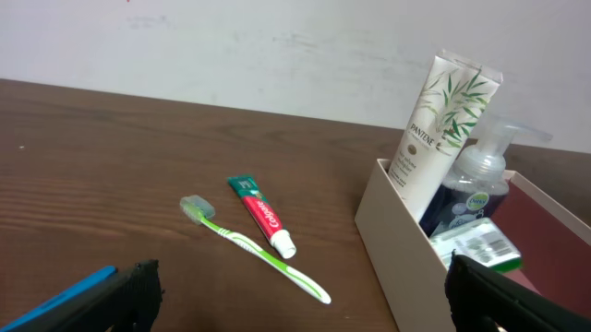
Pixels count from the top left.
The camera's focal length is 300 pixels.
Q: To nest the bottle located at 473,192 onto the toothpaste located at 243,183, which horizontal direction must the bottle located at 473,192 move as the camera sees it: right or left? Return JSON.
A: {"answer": "left"}
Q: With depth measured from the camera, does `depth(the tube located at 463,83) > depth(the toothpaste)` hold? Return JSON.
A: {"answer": "no"}
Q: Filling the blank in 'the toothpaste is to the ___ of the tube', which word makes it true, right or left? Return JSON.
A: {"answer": "left"}
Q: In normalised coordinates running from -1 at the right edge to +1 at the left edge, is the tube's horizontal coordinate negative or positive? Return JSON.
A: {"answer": "negative"}
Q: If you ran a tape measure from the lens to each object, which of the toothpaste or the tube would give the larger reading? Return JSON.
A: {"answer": "the toothpaste"}
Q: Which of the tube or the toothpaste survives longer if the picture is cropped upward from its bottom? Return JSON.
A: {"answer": "the tube"}
